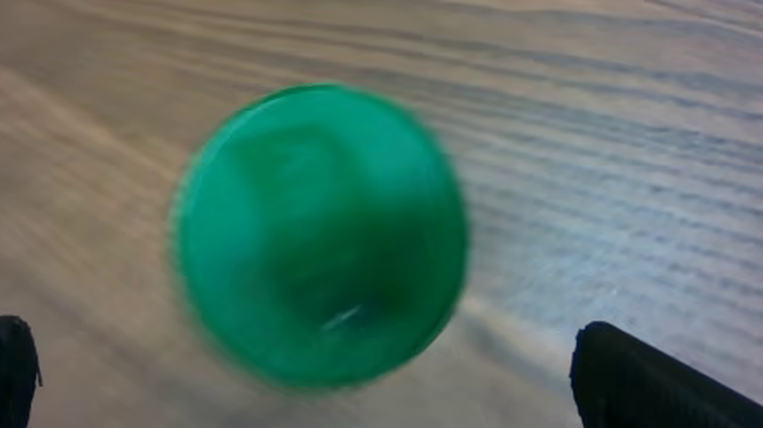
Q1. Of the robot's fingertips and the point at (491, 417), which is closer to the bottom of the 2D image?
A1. the point at (491, 417)

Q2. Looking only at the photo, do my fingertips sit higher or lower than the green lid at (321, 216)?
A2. lower

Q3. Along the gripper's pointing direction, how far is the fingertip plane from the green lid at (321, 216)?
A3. 1.2 inches

